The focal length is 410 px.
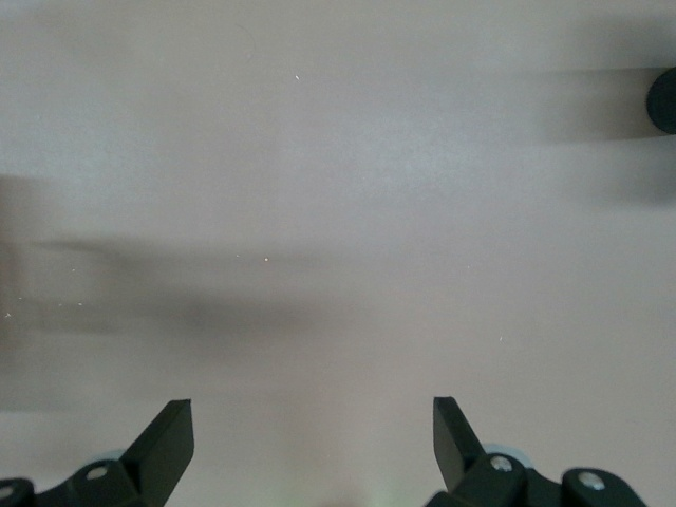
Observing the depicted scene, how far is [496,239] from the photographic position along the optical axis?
0.621 m

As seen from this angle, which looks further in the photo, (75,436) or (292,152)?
(75,436)

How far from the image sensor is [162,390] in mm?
677

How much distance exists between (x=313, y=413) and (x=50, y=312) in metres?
0.462

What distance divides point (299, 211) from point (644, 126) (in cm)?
52.1

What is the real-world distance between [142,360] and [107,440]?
16.5 centimetres

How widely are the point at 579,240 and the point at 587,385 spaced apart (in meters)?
0.237

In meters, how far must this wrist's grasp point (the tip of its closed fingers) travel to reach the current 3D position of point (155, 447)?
0.062

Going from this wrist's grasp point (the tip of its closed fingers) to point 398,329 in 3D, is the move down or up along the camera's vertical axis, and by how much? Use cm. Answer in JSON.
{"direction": "down", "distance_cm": 5.7}

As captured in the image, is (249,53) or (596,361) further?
(596,361)

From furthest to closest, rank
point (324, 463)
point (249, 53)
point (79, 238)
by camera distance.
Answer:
point (324, 463), point (79, 238), point (249, 53)

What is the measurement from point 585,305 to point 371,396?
14.46 inches

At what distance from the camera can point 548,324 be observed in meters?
0.640

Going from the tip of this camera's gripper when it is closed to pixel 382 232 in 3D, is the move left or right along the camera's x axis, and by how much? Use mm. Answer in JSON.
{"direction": "right", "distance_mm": 75}

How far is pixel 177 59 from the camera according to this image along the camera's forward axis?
1.951 ft

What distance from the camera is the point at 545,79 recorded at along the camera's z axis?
0.584 m

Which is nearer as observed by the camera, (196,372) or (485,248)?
(485,248)

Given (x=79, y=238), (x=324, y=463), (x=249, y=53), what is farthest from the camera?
(x=324, y=463)

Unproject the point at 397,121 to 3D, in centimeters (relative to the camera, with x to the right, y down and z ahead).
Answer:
(8.4, -19.6, 59.9)

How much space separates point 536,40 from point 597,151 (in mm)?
184

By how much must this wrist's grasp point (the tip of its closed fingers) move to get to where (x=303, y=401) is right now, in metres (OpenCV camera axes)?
(-0.050, 0.182, 0.509)

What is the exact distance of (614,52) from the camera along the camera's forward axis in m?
0.575

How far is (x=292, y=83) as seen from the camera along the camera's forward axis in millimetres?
595

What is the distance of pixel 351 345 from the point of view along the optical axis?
655 mm

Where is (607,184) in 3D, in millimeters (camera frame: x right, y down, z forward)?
(398, -106, 604)

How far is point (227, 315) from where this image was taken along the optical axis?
65.4cm

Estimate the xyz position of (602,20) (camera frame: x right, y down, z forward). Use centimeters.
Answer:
(36.8, -32.9, 56.9)
